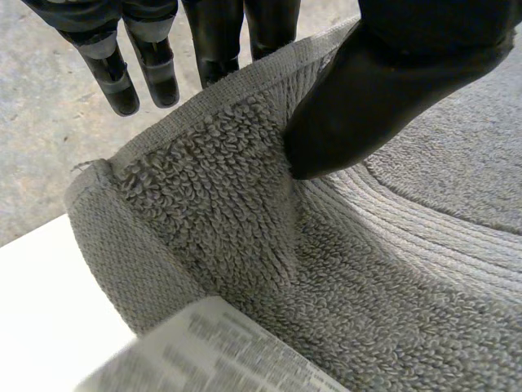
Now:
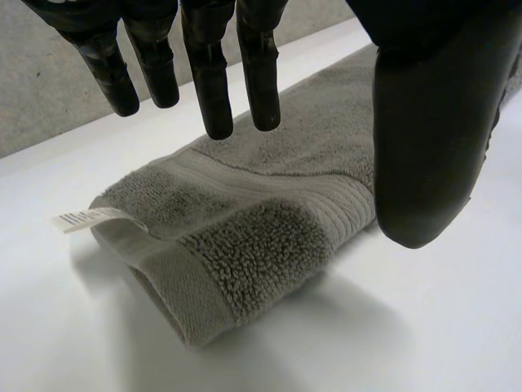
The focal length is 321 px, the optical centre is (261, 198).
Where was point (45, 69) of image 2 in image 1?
[72, 132]
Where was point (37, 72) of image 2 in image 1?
[65, 136]
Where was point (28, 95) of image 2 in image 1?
[54, 162]
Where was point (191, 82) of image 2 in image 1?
hidden
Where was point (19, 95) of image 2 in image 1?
[46, 162]
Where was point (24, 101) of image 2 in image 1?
[50, 169]
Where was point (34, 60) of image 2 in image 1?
[61, 123]
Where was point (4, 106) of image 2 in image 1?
[29, 176]
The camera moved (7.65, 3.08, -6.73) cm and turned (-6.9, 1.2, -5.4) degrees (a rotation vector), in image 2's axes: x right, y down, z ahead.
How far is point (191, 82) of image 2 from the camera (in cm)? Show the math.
Same point in image 1: hidden, so can't triangulate
Depth by eye ≈ 66.5 cm
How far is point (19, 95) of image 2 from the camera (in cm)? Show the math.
Same point in image 1: (46, 162)
Lens distortion: small
With the camera's turn undone = (46, 162) rotated by (6.9, -1.2, 5.4) degrees = (37, 100)
Disparity in x = 37 − 19 = 18 px
Pixels from centre = 37 − 261 = -224 px
Depth = (focal length × move right − pixels from centre × move ahead) / disparity = (321 × 7.65 − (-224) × (-6.73)) / 18 = (2455.65 − 1507.52) / 18 = 948.13 / 18 = 52.7 cm
